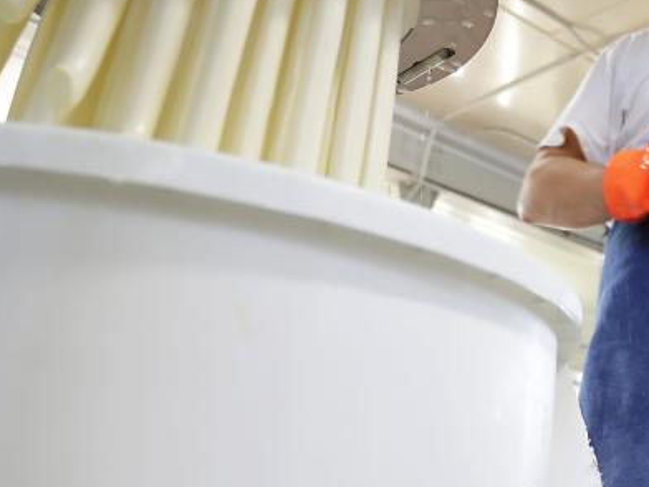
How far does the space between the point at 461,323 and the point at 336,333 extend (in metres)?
0.05

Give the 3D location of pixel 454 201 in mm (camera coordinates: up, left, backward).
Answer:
(203, -614, -3920)

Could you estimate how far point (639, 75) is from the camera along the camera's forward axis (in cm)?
89

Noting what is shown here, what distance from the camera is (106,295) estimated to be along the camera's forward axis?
0.23 metres

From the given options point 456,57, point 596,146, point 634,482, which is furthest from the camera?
point 596,146

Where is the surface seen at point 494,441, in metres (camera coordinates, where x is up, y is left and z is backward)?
(-0.06, -0.06, -0.28)

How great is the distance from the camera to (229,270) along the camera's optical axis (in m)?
0.24

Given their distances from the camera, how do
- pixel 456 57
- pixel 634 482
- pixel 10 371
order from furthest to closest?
pixel 634 482, pixel 456 57, pixel 10 371

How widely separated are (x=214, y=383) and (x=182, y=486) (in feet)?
0.09

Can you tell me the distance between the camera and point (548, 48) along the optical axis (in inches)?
115

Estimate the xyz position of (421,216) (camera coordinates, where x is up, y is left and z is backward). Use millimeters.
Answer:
(9, -30, -253)

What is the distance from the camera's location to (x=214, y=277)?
0.24 meters

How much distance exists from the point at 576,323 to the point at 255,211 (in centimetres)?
16

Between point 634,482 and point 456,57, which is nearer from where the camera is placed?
point 456,57

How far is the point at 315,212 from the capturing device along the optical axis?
238 mm

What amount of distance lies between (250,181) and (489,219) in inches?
157

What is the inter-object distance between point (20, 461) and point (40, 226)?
6 centimetres

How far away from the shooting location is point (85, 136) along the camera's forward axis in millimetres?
231

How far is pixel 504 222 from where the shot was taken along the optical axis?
13.4ft

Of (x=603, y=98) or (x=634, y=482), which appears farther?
(x=603, y=98)

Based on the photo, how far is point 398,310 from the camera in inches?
10.1

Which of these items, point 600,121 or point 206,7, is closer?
point 206,7

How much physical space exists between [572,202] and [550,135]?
0.11m
